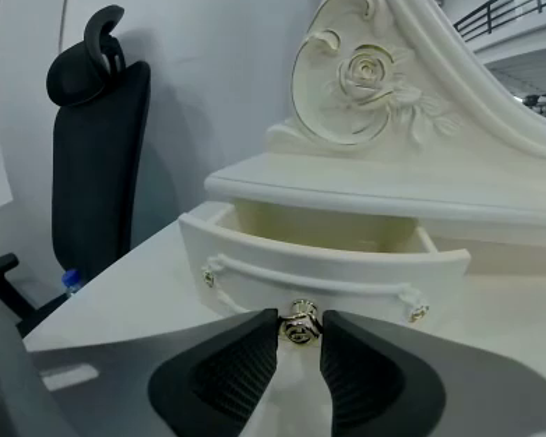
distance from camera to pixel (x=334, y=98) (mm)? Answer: 205 mm
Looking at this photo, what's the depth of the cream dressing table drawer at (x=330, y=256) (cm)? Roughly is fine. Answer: 10 cm
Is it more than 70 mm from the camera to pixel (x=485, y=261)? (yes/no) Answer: Yes
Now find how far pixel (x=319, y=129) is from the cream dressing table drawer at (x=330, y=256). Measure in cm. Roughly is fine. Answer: 17 cm
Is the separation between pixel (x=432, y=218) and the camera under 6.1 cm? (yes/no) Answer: No
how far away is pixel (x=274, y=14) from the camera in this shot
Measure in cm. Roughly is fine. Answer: 25 cm
